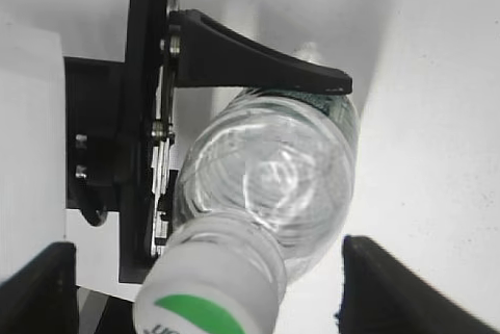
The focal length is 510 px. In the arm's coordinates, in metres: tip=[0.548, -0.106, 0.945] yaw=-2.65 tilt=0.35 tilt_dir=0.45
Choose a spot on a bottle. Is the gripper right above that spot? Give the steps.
Bottle: at (264, 186)
Going straight down, the gripper lands at: (209, 278)
Gap right in the picture ~ 0.003 m
Gap up in the picture ~ 0.005 m
Picture right, in the arm's axes = (cos(yaw), sin(yaw)) = (cos(-2.65), sin(-2.65)) = (-0.882, -0.472)
Picture up, in the arm's axes = (-sin(yaw), cos(yaw)) = (0.472, -0.882)
Move = gap right * picture right + gap up * picture up = 0.003 * (-0.882, -0.472) + 0.005 * (0.472, -0.882) = (0.000, -0.006) m
Target = tip + move = (0.548, -0.106) + (0.000, -0.006) = (0.548, -0.112) m
Distance to move = sqrt(0.000**2 + (-0.006)**2) = 0.006 m
Lined up (within 0.02 m)? 0.006 < 0.02, so yes
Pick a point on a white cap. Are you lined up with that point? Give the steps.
White cap: at (206, 306)
Going straight down, the gripper lands at: (209, 278)
Gap right in the picture ~ 0.002 m
Gap up in the picture ~ -0.001 m
Picture right, in the arm's axes = (cos(yaw), sin(yaw)) = (cos(-2.65), sin(-2.65)) = (-0.882, -0.472)
Picture up, in the arm's axes = (-sin(yaw), cos(yaw)) = (0.472, -0.882)
Move = gap right * picture right + gap up * picture up = 0.002 * (-0.882, -0.472) + (-0.001) * (0.472, -0.882) = (-0.002, 0.000) m
Target = tip + move = (0.548, -0.106) + (-0.002, 0.000) = (0.546, -0.106) m
Distance to move = sqrt((-0.002)**2 + 0.000**2) = 0.002 m
Lined up (within 0.02 m)? 0.002 < 0.02, so yes
